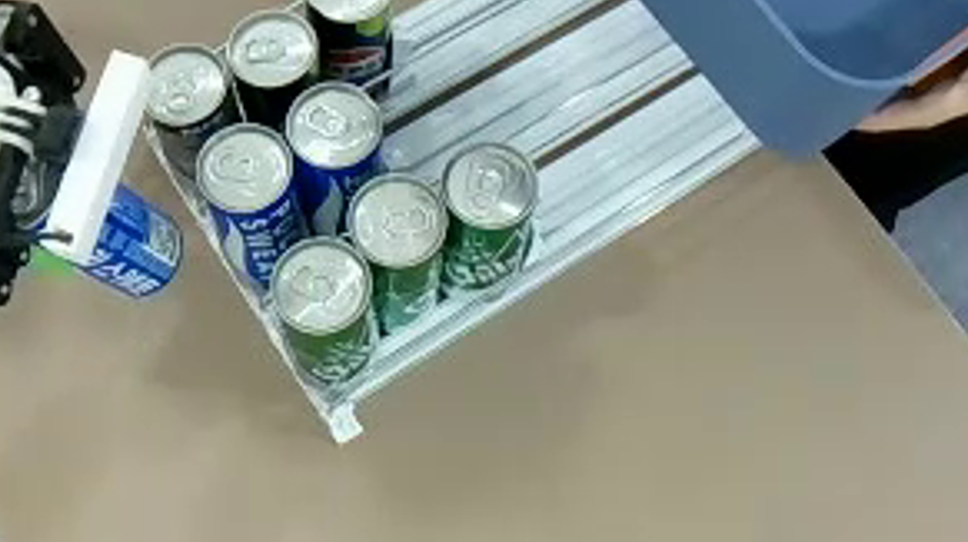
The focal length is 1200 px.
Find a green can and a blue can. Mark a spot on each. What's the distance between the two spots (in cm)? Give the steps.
Green can: pixel (321, 280), depth ≈ 60.7 cm
Blue can: pixel (138, 254), depth ≈ 60.7 cm
Gap in the image plane ≈ 9.7 cm
Depth gap = 60.7 − 60.7 = 0.0 cm
Total distance = √(gap in the image plane² + depth gap²) = √(9.7² + 0.0²) = 9.7 cm
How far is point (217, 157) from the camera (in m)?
0.632
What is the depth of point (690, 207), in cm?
77.3
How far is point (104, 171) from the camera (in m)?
0.416
